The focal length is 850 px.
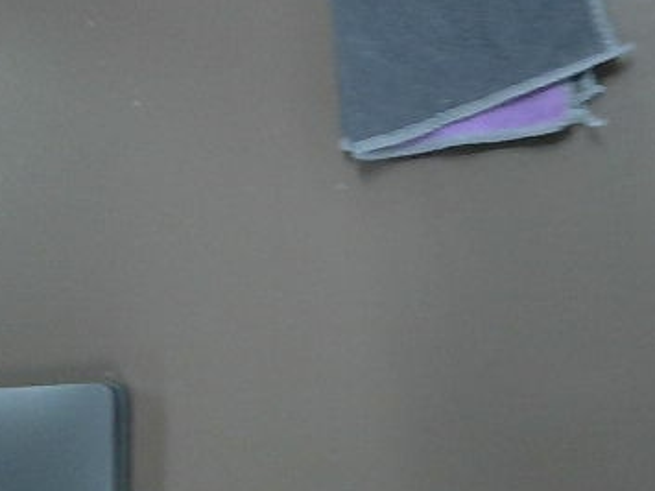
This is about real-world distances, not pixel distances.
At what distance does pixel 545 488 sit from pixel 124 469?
0.216 m

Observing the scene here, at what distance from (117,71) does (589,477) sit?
32.7 cm

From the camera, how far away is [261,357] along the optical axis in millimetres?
439

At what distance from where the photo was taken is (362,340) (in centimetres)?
41.9

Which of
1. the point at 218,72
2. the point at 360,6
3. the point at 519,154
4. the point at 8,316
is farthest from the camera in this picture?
the point at 8,316

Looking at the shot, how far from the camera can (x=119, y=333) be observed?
0.469 meters

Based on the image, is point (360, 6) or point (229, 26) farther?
point (229, 26)

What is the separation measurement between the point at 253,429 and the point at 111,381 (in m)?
0.084

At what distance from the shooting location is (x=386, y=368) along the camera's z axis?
0.413 metres

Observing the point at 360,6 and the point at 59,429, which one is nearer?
the point at 360,6

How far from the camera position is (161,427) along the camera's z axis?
0.454 meters

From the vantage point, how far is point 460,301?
1.322 feet

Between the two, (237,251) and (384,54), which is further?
(237,251)

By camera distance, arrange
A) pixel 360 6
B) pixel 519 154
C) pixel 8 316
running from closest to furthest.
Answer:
pixel 519 154 < pixel 360 6 < pixel 8 316

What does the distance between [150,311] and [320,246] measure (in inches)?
3.91

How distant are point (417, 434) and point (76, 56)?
0.284 m

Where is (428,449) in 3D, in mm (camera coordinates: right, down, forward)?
(48, 96, 403)

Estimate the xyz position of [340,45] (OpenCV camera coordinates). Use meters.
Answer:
(0.007, -0.102, 0.432)

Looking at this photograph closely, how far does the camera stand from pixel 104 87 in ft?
1.604

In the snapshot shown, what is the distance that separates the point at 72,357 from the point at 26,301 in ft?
0.141

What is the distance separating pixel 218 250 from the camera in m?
0.453

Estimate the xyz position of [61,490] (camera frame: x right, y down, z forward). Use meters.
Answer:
(-0.136, 0.126, 0.466)

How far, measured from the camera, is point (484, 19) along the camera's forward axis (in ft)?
1.328
